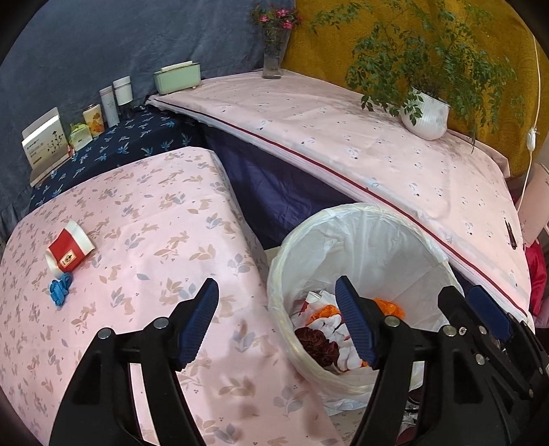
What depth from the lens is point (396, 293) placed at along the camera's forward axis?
0.317m

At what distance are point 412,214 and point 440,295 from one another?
0.191 m

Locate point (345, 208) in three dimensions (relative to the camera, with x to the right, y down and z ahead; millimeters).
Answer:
(100, -20, 287)

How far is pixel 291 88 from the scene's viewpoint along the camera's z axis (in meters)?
0.711

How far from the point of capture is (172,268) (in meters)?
0.229

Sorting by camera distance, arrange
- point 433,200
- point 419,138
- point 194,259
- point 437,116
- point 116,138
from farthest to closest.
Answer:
point 116,138, point 419,138, point 437,116, point 433,200, point 194,259

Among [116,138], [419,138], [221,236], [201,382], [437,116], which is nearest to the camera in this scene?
[201,382]

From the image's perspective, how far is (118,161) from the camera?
52.1 centimetres

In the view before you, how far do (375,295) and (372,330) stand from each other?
0.348 meters

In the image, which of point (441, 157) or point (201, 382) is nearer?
point (201, 382)

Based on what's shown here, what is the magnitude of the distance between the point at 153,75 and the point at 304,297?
1056 mm

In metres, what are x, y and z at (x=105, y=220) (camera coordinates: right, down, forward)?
(-0.284, -0.005, 0.274)

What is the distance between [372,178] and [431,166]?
8.72 inches

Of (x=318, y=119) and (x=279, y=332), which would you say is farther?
(x=318, y=119)

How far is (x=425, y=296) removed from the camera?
249 millimetres

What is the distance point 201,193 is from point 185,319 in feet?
0.863

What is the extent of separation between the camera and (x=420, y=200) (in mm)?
279

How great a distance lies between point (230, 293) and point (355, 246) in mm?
220

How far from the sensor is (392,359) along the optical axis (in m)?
0.052

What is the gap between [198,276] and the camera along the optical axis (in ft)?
0.737

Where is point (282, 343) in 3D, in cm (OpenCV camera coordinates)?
(0.8, 11.1, 17.4)

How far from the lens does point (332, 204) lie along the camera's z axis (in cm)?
56.7

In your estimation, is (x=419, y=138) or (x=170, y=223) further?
(x=419, y=138)
